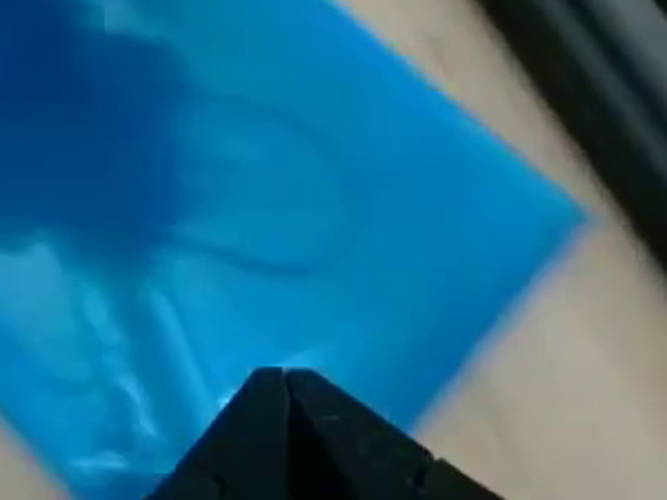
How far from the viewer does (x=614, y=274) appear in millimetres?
200

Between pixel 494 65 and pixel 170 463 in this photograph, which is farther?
pixel 494 65

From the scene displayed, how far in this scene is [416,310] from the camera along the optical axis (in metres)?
0.18

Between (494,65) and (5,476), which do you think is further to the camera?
(494,65)

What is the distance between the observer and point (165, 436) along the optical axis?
0.15 m

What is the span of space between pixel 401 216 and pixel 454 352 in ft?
0.12

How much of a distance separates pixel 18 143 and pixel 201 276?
0.186ft

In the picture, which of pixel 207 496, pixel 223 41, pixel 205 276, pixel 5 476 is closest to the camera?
pixel 207 496

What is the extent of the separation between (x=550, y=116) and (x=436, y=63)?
1.37 inches

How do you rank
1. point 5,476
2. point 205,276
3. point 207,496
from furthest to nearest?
point 205,276 > point 5,476 > point 207,496

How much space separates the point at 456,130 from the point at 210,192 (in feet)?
0.23

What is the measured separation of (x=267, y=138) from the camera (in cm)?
18.3

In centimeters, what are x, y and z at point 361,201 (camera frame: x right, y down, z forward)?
(0.6, -1.2, 18.4)

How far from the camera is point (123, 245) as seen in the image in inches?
6.42

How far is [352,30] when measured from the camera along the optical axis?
20.7 centimetres

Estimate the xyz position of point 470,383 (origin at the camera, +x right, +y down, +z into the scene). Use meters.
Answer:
(0.032, 0.032, 0.178)

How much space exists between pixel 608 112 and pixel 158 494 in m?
0.18

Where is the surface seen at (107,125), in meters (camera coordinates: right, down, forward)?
(-0.056, -0.031, 0.174)

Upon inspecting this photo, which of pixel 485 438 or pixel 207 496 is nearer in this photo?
pixel 207 496

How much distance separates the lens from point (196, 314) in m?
0.16

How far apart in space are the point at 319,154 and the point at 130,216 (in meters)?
0.05

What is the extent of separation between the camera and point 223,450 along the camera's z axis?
0.07m

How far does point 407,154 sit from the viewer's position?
0.635 feet
